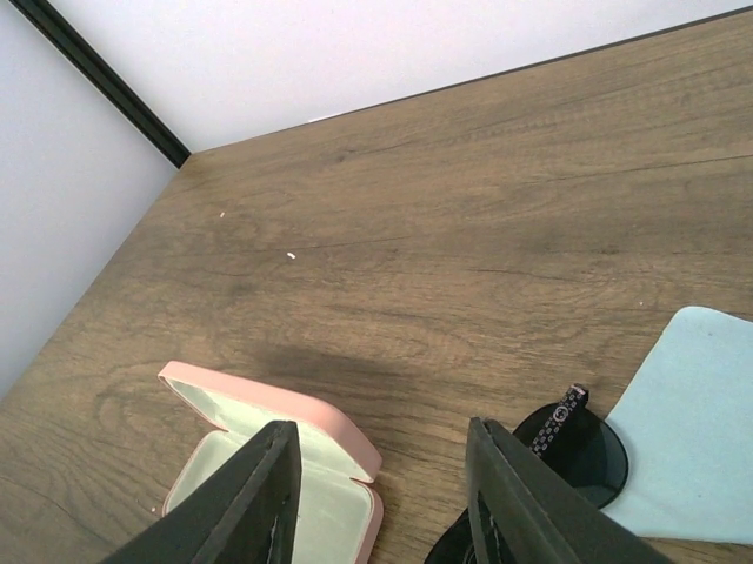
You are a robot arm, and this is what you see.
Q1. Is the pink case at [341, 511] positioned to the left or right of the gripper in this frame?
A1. left

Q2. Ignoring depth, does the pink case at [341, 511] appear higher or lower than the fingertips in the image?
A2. lower

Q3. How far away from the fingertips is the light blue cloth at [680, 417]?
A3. 19.8cm

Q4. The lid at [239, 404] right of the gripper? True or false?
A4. false

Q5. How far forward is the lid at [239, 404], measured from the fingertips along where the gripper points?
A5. 13.8cm

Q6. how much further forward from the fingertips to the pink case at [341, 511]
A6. 12.0cm

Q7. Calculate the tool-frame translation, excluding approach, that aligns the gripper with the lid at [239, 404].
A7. left: 8.2cm, down: 10.6cm

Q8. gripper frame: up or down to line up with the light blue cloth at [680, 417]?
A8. down

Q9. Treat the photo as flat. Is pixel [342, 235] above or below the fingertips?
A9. above

